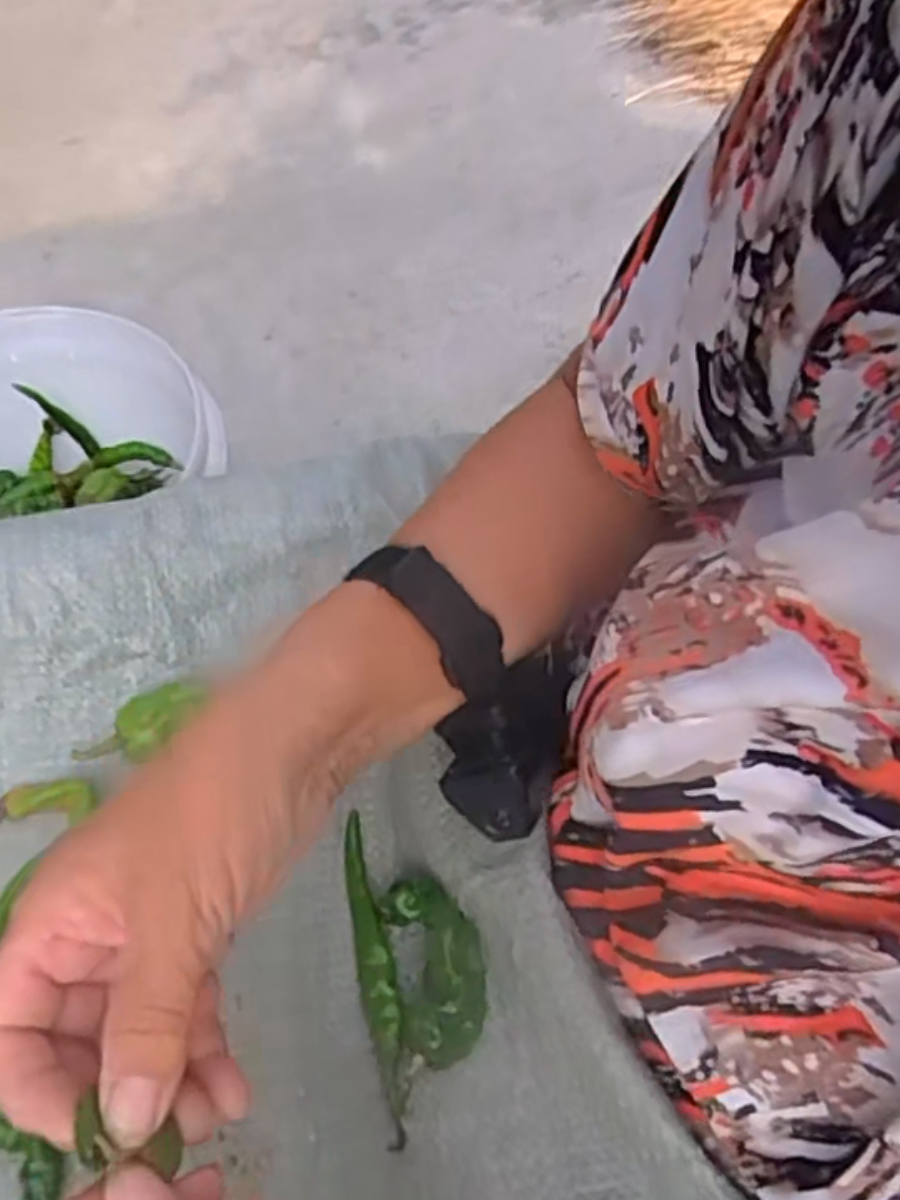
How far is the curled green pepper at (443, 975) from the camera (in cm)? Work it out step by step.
Edges: (416, 872), (453, 1065)
True span ≈ 7.3 cm
Span in pixels = √((453 − 416)² + (1065 − 872)²) = 197 px
Focal length ≈ 970 px
Distance = focal length × true span / span in pixels = 970 × 7.3 / 197 = 35.9 cm
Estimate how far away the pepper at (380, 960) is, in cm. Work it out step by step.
Edges: (349, 813), (406, 1142)
True span ≈ 12.7 cm
Span in pixels = √((406 − 349)² + (1142 − 813)²) = 334 px
Distance = focal length × true span / span in pixels = 970 × 12.7 / 334 = 36.9 cm
